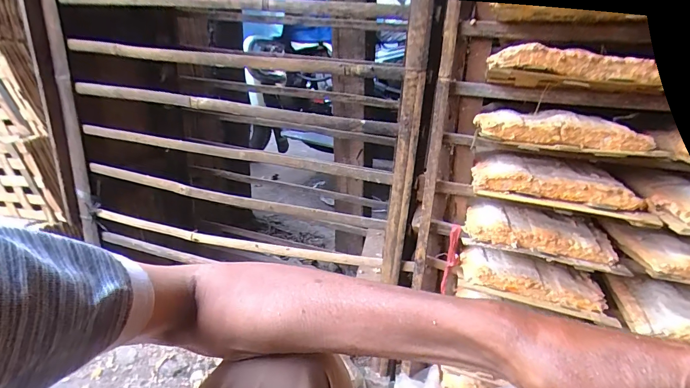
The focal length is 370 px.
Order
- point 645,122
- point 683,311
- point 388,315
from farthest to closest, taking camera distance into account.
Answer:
point 645,122
point 683,311
point 388,315

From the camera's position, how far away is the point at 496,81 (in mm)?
557

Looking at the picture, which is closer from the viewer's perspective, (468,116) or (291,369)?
(291,369)

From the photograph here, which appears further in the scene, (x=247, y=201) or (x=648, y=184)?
(x=247, y=201)

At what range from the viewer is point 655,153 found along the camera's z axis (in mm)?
480

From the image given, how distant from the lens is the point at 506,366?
0.223 meters

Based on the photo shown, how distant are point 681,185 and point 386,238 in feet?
1.536

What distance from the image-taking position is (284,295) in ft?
0.956

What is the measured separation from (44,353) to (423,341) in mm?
237

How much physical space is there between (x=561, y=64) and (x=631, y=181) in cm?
26.1

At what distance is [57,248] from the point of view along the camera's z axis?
0.814ft

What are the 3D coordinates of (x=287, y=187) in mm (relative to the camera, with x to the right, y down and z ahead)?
(-181, -19, 1160)

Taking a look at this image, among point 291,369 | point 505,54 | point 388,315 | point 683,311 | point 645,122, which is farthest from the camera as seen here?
point 645,122

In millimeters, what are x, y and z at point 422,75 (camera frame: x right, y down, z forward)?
(133, -203, 635)

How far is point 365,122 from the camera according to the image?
27.19 inches

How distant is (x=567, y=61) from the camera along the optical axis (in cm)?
47.7

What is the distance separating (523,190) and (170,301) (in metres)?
0.481

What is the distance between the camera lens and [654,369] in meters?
0.186

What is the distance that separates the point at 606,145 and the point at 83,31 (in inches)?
40.30

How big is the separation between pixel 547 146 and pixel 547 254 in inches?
6.54

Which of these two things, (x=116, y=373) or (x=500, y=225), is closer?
(x=500, y=225)

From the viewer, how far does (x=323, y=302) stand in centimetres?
28.0

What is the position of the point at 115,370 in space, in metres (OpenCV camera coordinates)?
(-0.569, 0.439, 0.921)
